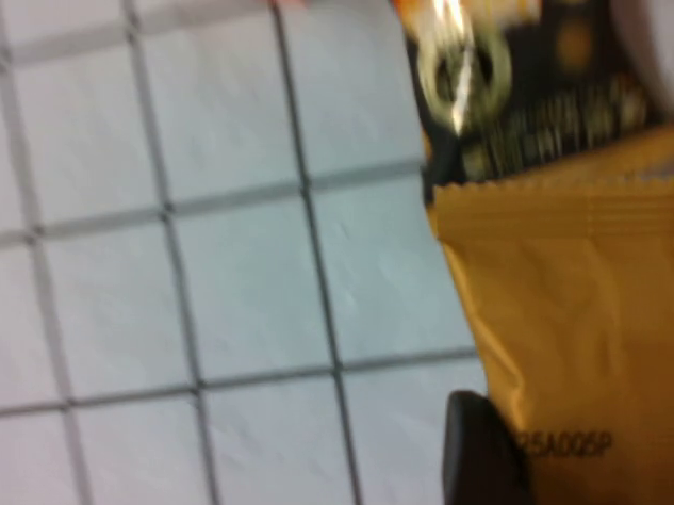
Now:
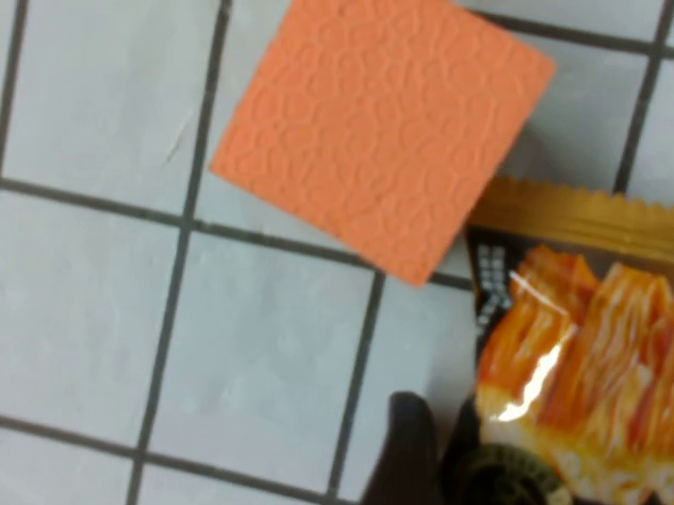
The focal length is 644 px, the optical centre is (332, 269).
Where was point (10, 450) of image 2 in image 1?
[94, 262]
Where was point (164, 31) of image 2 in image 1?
out of view
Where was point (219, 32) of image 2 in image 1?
out of view
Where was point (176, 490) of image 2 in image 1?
[216, 245]
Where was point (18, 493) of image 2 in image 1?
[109, 292]
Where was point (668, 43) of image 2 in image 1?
out of view
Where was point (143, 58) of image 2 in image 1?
out of view
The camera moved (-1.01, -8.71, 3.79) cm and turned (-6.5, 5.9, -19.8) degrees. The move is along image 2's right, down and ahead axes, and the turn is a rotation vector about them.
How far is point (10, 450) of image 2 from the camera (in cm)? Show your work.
Same point in image 1: (94, 262)
Lens distortion: small
Without the rotation = (94, 262) rotated by (6.5, -5.9, 19.8) degrees = (43, 91)
Parallax in y = 91 − 450 = -359 px
Pixels from centre = 91 − 269 = -178 px
Depth = (focal length × move down − pixels from centre × move ahead) / parallax = (644 × (-8.71) − (-178) × 3.79) / (-359) = (-5609.24 − (-674.62)) / (-359) = -4934.62 / (-359) = 13.7 cm
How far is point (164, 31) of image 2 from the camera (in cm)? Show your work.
Same point in image 1: out of view, so can't triangulate
Depth ≈ 12.9 cm
